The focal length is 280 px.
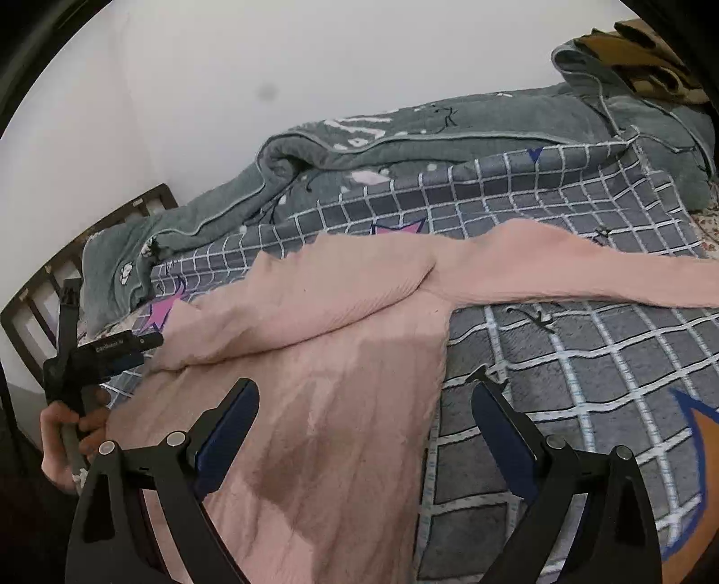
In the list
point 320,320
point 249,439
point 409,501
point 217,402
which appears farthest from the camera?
point 320,320

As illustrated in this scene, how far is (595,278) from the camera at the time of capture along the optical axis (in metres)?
0.164

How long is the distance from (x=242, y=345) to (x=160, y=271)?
47.6 centimetres

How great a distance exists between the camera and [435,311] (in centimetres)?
21.1

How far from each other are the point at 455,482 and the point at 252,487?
0.358 feet

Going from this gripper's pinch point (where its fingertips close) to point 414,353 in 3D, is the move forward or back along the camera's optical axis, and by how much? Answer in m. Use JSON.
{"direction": "forward", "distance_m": 0.053}

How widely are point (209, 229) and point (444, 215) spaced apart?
1.558 ft

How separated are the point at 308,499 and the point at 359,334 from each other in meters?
0.129

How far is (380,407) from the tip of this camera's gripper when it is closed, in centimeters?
3.2

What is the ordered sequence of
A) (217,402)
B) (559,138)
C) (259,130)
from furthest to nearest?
(259,130), (559,138), (217,402)

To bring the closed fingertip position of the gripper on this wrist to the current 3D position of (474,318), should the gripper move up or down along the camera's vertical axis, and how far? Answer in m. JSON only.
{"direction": "up", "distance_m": 0.028}

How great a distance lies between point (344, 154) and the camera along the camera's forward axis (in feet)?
1.424

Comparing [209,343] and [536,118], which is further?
[536,118]

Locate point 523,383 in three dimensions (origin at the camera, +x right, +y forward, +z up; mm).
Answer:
(88, 131, -42)

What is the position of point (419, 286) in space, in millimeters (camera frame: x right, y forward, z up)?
(50, 247, 18)

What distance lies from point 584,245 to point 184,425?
383mm

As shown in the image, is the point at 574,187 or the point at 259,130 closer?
the point at 574,187

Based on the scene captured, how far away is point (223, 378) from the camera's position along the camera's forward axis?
0.708ft

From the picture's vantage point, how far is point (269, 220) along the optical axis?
0.475 meters

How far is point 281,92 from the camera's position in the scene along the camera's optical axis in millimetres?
656

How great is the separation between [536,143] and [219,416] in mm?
449

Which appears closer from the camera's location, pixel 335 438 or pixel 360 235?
pixel 335 438

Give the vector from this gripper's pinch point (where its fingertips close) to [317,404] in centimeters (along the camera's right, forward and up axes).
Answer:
(-3.1, 3.6, -2.5)

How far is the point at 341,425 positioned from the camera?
14.7 cm

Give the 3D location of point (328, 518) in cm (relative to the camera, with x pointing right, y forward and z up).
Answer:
(-1.7, 10.3, -10.1)

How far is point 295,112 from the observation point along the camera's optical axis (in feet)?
2.288

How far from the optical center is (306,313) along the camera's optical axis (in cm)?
24.7
